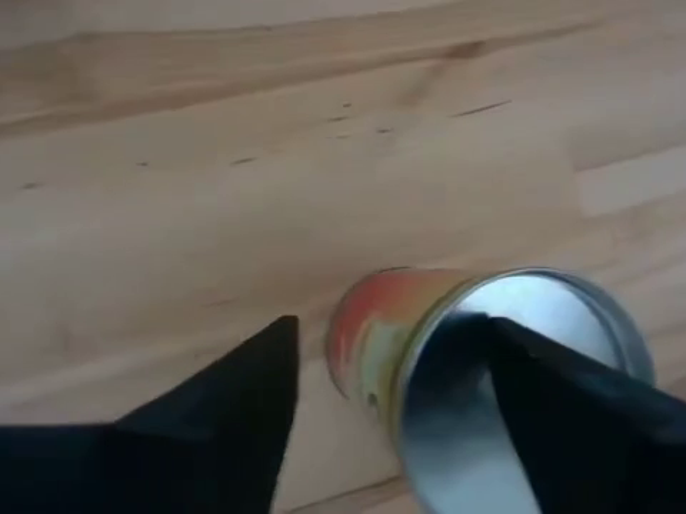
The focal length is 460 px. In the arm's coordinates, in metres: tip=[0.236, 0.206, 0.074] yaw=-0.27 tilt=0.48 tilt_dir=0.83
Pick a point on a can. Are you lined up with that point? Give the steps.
Can: pixel (413, 376)
Going straight down, the gripper lands at: (400, 342)
Gap right in the image ~ 0.000 m
Gap up in the image ~ -0.006 m
Image right, in the arm's axes = (cos(yaw), sin(yaw)) = (cos(-0.27), sin(-0.27)) = (0.964, -0.267)
Image up, in the arm's axes = (-sin(yaw), cos(yaw)) = (0.267, 0.964)
Move = gap right * image right + gap up * image up = 0.000 * (0.964, -0.267) + (-0.006) * (0.267, 0.964) = (-0.002, -0.006) m
Target = tip + move = (0.236, 0.206) + (-0.002, -0.006) = (0.234, 0.200) m
Distance to move = sqrt((-0.002)**2 + (-0.006)**2) = 0.006 m
Lined up (within 0.02 m)? 0.006 < 0.02, so yes
